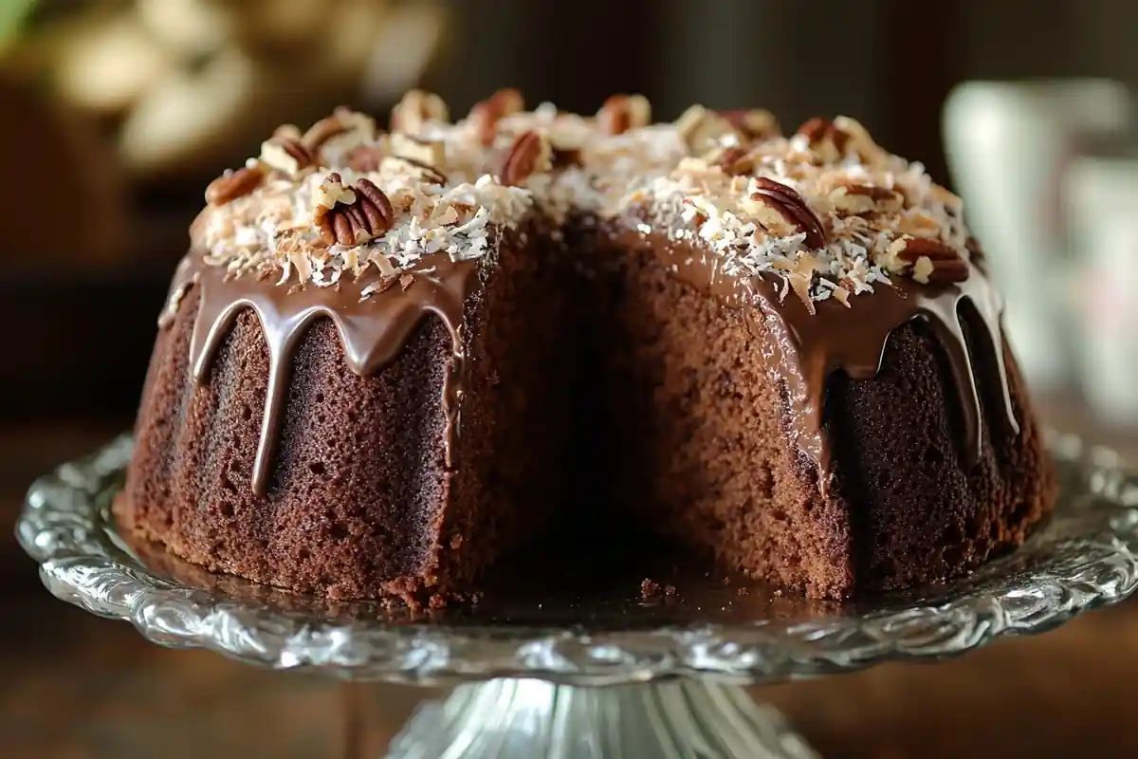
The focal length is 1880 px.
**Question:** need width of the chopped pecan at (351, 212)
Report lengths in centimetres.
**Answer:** 2.1 centimetres

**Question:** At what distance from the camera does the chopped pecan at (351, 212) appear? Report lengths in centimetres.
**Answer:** 50.2 centimetres

